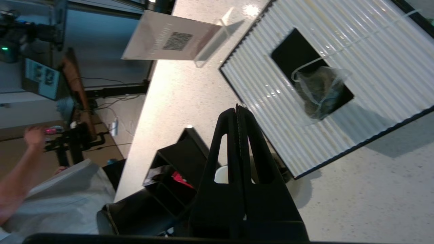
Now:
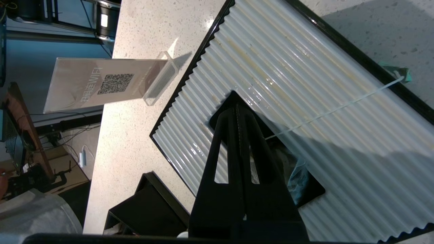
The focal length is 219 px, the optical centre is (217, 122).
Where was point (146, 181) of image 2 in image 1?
[187, 134]
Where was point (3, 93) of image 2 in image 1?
[60, 57]
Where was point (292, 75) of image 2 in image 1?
[341, 13]
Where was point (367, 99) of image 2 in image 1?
[393, 25]
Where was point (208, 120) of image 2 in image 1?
[271, 52]
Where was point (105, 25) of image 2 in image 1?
[153, 1]
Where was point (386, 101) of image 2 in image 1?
[406, 25]
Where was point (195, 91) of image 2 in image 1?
[264, 30]
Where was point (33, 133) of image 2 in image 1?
[82, 94]
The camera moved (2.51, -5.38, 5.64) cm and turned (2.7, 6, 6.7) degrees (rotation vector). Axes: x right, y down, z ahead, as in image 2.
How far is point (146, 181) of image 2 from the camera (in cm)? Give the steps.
Match in image 1: (187, 134)
Lens distortion: small
With the camera's turn undone = (187, 134) rotated by (-2.7, -6, -6.7) degrees = (165, 150)
Parallax in y = 150 − 181 = -31 px
Pixels from centre = 150 − 122 = 28 px
Depth = (focal length × move down − pixels from centre × move ahead) / parallax = (219 × (-5.38) − 28 × 5.64) / (-31) = (-1178.22 − 157.92) / (-31) = -1336.14 / (-31) = 43.1 cm
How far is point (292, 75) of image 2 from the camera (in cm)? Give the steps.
Match in image 1: (341, 13)
Lens distortion: small
With the camera's turn undone = (341, 13) rotated by (-2.7, -6, -6.7) degrees = (298, 19)
Parallax in y = 19 − 75 = -56 px
Pixels from centre = 19 − 122 = -103 px
Depth = (focal length × move down − pixels from centre × move ahead) / parallax = (219 × (-5.38) − (-103) × 5.64) / (-56) = (-1178.22 − (-580.92)) / (-56) = -597.3 / (-56) = 10.7 cm
